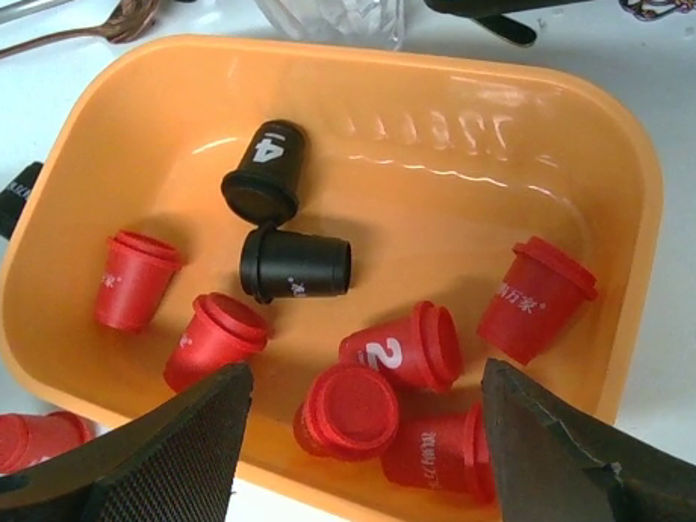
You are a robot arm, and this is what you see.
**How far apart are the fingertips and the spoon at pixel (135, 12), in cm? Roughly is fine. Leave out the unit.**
30

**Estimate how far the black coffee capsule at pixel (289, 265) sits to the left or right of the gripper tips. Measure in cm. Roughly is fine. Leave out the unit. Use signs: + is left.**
3

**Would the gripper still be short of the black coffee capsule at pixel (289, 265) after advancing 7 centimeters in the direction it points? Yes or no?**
Yes.

